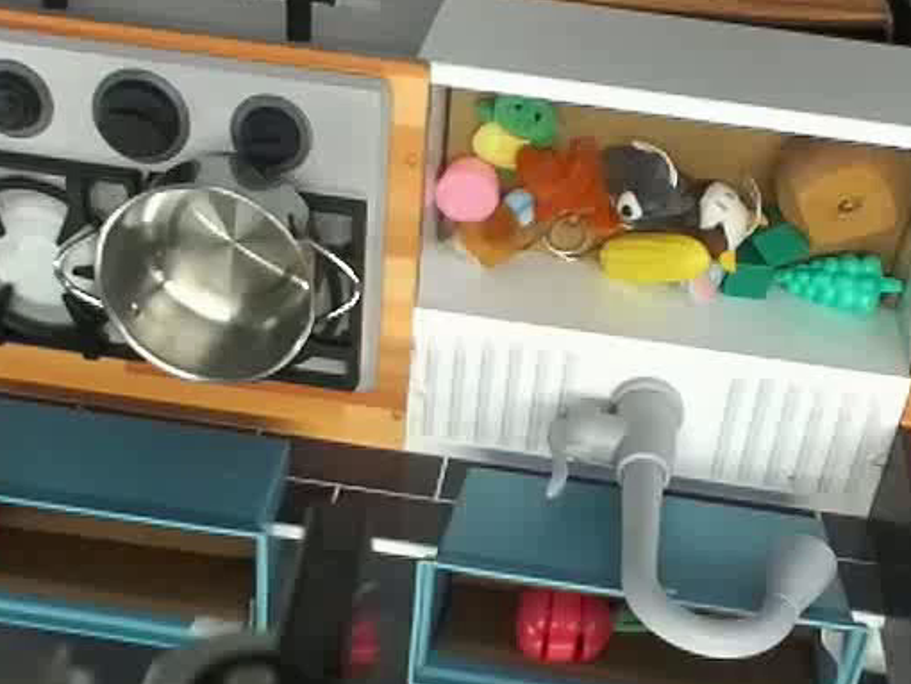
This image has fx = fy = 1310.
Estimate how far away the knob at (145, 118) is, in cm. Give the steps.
Real size ≈ 5.6 cm
Opposite edges: (95, 118), (184, 118)
Size in the image = 184 - 95 = 89 px
Depth = focal length * real size / size in the image = 1310 * 5.6 / 89 = 82.4 cm
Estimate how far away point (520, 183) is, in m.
0.880
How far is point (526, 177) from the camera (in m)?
0.873
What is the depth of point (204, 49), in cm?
79.9
